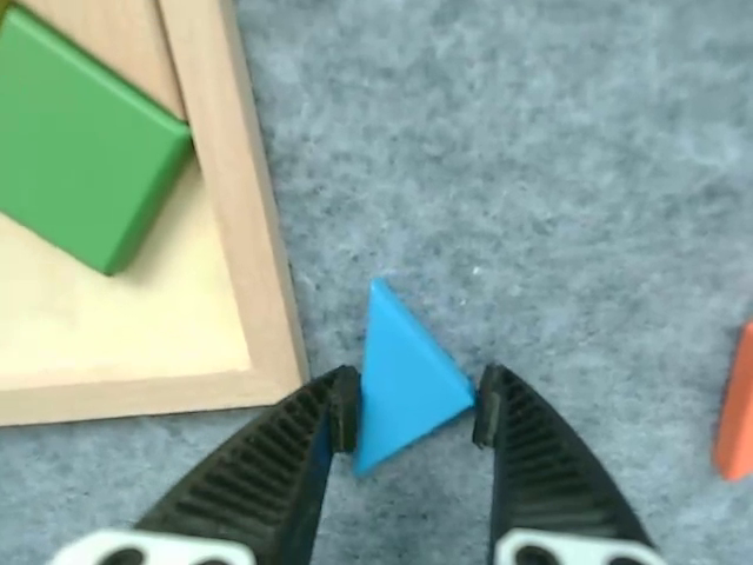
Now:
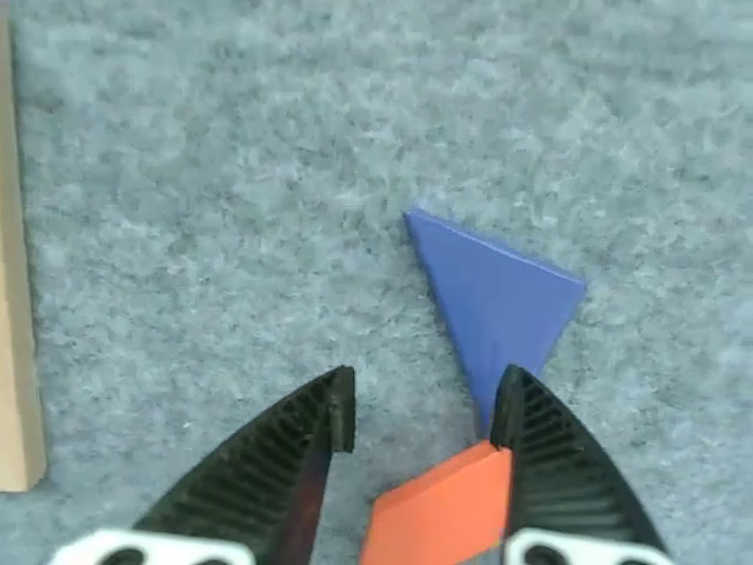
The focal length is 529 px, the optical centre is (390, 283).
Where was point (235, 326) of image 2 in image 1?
[535, 115]
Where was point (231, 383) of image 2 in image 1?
[532, 201]
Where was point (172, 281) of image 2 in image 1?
[443, 66]
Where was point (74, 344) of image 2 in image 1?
[323, 189]
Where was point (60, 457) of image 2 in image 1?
[322, 345]
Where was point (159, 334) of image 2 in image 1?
[431, 151]
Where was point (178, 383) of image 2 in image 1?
[461, 215]
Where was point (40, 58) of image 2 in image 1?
out of view
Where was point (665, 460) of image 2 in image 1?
out of view
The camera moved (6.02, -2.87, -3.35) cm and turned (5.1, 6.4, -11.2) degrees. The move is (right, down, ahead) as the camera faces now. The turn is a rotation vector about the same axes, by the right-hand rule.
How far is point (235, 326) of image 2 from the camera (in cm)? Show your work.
Same point in image 1: (535, 115)
Lens distortion: small
Corrected for the turn = (535, 115) rotated by (-5.1, -6.4, 11.2) degrees = (495, 193)
Parallax in x = 495 - 235 = 260 px
Pixels from centre = 495 - 390 = 105 px
Depth = (focal length · move right - pixels from centre · move ahead) / parallax = (529 · 6.02 - 105 · (-3.35)) / 260 = (3184.58 - (-351.75)) / 260 = 3536.33 / 260 = 13.6 cm
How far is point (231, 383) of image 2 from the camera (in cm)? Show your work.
Same point in image 1: (532, 201)
Lens distortion: small
Corrected for the turn = (532, 201) rotated by (-5.1, -6.4, 11.2) degrees = (478, 272)
Parallax in x = 478 - 231 = 247 px
Pixels from centre = 478 - 390 = 88 px
Depth = (focal length · move right - pixels from centre · move ahead) / parallax = (529 · 6.02 - 88 · (-3.35)) / 247 = (3184.58 - (-294.8)) / 247 = 3479.38 / 247 = 14.1 cm
